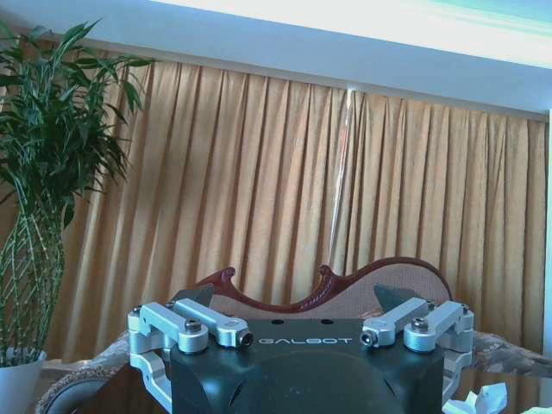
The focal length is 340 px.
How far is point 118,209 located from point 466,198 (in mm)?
2711

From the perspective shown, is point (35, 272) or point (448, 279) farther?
point (448, 279)

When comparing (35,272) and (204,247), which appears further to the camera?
(204,247)

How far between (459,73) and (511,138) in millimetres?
1094

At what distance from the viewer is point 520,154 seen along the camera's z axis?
281.8 cm

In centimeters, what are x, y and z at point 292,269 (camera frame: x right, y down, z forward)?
(11.8, 43.7, 255.7)

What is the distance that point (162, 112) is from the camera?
8.414 ft

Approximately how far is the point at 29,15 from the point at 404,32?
89.89 inches

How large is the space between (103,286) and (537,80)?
3.190 metres

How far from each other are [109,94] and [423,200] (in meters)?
2.552

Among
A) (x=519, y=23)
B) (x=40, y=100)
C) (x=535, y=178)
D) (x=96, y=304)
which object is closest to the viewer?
(x=40, y=100)

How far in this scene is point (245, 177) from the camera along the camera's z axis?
2.577 metres

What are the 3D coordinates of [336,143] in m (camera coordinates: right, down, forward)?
(0.466, -0.529, 2.656)

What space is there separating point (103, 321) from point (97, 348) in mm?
179

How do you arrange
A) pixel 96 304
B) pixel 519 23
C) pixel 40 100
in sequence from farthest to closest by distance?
pixel 96 304, pixel 519 23, pixel 40 100

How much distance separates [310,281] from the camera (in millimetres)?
2518

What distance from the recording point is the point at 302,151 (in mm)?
2636

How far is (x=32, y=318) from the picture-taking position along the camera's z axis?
174.7 cm

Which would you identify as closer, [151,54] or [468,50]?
[468,50]

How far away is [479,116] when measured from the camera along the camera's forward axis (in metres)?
2.834

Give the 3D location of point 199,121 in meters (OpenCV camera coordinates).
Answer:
(-0.590, -0.687, 2.588)

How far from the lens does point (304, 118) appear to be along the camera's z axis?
266.4 cm

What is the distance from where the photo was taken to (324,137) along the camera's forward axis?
264.6 centimetres
